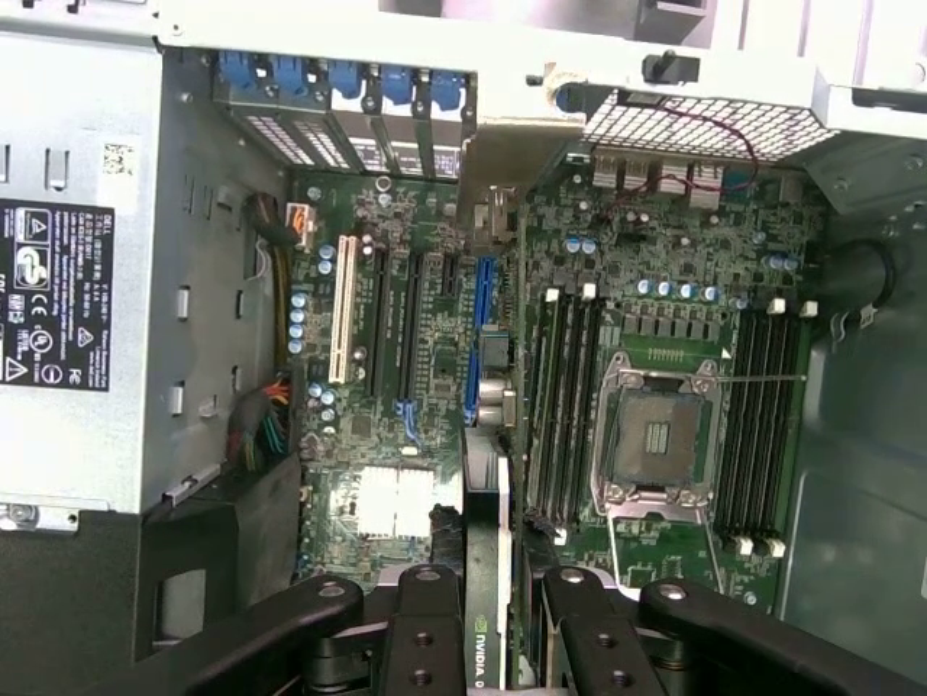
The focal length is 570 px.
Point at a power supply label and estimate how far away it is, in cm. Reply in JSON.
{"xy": [47, 289], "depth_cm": 19.6}
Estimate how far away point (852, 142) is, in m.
0.26
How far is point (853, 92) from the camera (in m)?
0.21
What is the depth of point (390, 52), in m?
0.19
